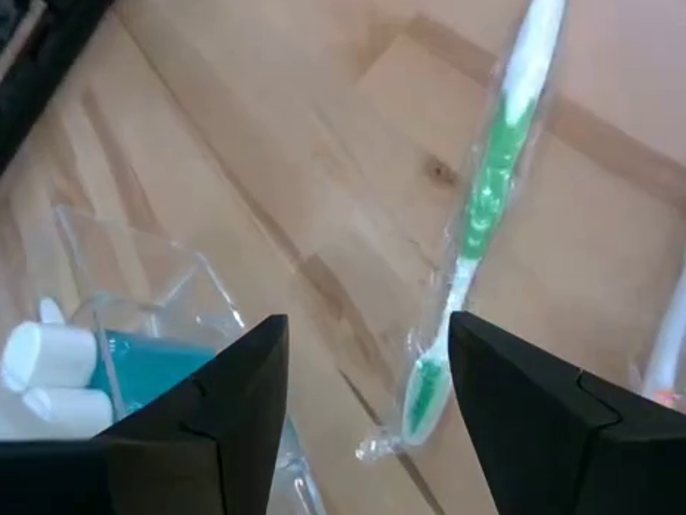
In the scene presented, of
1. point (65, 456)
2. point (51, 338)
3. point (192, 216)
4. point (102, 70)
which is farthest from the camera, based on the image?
point (102, 70)

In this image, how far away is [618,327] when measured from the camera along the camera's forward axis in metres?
0.156

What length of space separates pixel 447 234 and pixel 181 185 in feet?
0.562

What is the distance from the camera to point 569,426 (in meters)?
0.067

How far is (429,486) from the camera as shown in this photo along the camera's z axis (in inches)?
6.54

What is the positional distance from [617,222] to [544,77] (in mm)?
59

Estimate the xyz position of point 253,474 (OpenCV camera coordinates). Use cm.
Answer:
(-1.4, 3.5, 7.6)

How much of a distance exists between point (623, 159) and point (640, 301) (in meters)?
0.047

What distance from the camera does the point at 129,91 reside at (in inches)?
13.61

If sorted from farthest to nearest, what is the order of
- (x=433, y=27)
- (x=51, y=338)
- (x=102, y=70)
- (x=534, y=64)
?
(x=102, y=70)
(x=433, y=27)
(x=534, y=64)
(x=51, y=338)

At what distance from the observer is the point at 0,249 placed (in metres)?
0.404

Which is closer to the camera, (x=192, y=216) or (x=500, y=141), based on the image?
(x=500, y=141)

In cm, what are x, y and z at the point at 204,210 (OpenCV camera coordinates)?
(-7.7, -2.6, 26.4)

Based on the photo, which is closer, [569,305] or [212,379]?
[212,379]

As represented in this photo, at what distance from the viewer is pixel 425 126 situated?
200 millimetres

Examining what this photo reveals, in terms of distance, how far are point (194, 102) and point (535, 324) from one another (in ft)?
0.779

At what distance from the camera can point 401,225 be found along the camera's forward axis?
0.195m

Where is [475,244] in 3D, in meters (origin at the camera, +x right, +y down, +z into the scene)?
(0.049, -0.005, 0.178)

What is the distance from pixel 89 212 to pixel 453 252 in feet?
0.897

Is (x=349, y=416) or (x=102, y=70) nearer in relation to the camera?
(x=349, y=416)

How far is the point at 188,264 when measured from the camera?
0.261 m

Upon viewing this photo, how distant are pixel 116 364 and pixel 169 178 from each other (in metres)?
0.158

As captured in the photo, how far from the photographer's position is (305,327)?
0.684 feet
